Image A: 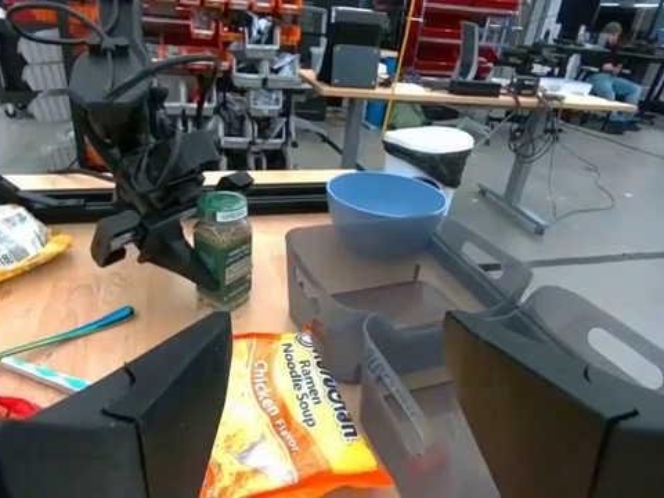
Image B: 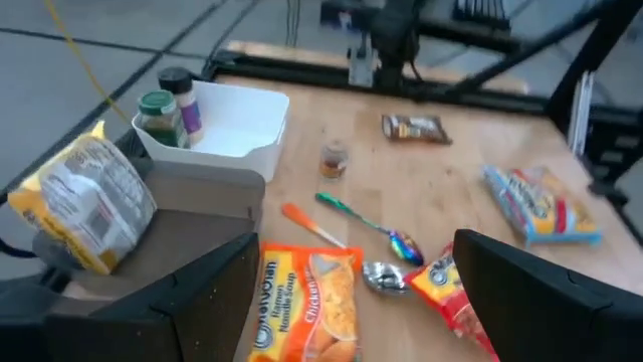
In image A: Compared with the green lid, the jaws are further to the right in the image.
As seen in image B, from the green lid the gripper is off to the right.
